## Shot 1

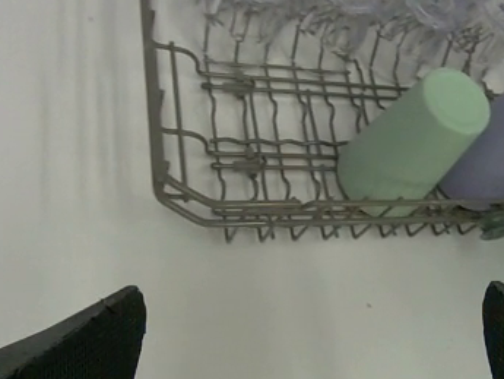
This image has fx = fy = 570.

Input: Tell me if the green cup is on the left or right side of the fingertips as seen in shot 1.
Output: right
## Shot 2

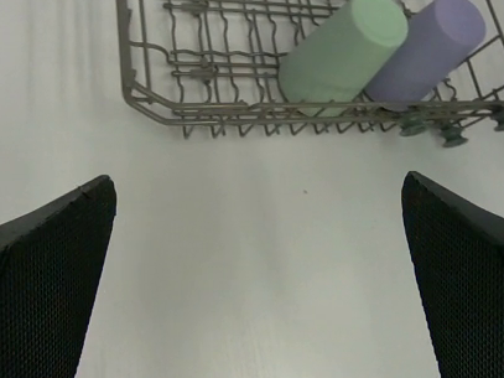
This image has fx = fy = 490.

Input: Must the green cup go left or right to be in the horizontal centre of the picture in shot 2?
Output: left
